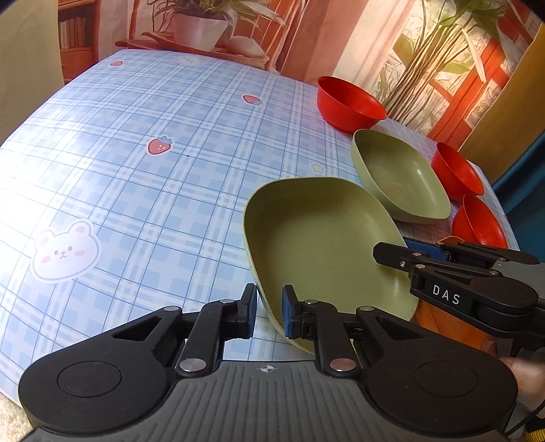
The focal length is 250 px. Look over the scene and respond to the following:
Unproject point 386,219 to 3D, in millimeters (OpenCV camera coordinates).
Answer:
(109, -9, 215)

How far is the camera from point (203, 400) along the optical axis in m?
0.046

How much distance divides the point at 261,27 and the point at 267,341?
23.42 inches

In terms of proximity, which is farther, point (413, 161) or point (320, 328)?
point (413, 161)

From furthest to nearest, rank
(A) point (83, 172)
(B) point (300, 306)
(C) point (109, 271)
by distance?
1. (A) point (83, 172)
2. (C) point (109, 271)
3. (B) point (300, 306)

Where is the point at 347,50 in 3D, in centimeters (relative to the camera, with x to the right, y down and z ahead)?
(18.1, -40.1, 44.8)

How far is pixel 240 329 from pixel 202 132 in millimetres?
240

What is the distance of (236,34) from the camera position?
1.502 feet

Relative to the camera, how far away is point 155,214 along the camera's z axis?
0.666ft

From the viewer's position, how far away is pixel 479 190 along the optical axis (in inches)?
12.80

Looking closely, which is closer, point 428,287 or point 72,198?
point 428,287

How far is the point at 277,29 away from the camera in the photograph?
1.436 feet

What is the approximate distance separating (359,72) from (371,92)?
0.196 feet

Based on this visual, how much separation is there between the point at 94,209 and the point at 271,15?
1.718 feet

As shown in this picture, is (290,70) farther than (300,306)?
Yes

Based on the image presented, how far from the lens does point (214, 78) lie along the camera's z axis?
35.6cm

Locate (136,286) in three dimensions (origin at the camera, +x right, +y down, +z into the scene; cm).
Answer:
(-9.6, 4.2, 16.6)

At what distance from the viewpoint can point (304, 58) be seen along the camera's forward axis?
0.495 metres

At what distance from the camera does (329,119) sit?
0.343 metres

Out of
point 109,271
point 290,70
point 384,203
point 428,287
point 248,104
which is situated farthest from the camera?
point 290,70

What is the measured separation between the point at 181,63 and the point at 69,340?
0.450 meters

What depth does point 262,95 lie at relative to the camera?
1.168 ft

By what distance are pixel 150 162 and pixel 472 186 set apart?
1.641 ft
